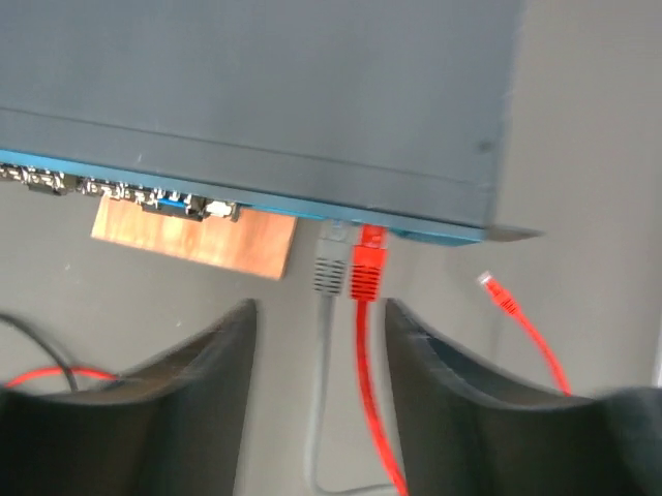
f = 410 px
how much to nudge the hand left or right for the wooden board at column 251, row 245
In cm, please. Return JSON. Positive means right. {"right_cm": -8.2}
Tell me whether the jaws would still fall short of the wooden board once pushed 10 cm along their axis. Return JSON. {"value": true}
